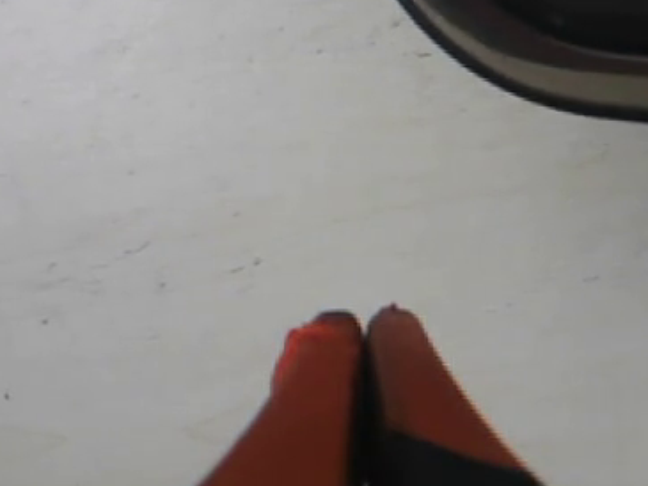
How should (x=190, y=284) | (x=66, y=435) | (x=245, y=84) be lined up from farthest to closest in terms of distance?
1. (x=66, y=435)
2. (x=190, y=284)
3. (x=245, y=84)

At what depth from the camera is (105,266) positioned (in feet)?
0.745

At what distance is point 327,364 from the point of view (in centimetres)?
10.1

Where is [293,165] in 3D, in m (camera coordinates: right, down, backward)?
(-0.007, -0.019, -0.209)

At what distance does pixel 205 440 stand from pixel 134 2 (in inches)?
4.80

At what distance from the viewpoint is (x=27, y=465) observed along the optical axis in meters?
0.260

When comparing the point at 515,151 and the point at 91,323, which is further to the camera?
the point at 91,323

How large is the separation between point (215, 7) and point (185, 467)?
0.131 metres

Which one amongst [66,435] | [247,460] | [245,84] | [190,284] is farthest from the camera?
[66,435]

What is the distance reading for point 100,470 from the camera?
258mm

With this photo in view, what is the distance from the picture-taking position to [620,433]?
0.235 meters

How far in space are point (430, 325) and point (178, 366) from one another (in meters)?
0.068

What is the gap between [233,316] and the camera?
0.231 meters

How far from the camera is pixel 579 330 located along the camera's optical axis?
222 mm

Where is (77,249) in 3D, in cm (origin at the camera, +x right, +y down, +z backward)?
(-6.2, 0.1, -22.6)

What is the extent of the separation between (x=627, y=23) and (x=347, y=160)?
0.070 metres

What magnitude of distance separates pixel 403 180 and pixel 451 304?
3.6 cm

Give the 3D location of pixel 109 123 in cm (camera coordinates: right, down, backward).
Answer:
(-5.1, -2.9, -20.9)

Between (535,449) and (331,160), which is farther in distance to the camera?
(535,449)

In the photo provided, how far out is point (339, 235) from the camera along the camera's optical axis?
217 mm

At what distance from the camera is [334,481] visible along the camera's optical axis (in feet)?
0.261

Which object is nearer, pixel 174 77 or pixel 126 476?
pixel 174 77

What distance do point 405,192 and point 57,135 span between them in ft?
0.278
